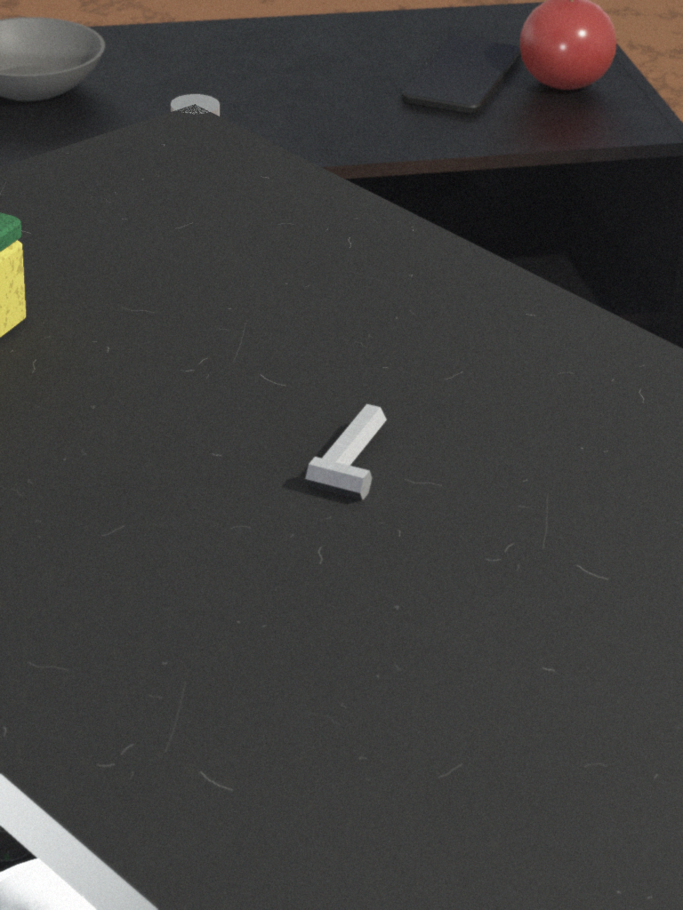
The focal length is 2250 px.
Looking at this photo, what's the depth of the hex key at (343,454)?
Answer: That's 22.2 in.
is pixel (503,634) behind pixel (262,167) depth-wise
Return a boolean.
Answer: false
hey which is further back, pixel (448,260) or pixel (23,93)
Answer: Probably pixel (23,93).
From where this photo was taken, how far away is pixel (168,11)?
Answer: Roughly 165.3 in from the viewpoint.
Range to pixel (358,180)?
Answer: About 83.9 in from the camera.
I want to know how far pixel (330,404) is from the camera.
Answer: Approximately 23.5 in.
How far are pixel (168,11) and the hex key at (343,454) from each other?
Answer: My estimate is 147.3 in.
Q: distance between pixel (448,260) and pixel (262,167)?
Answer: roughly 3.3 in
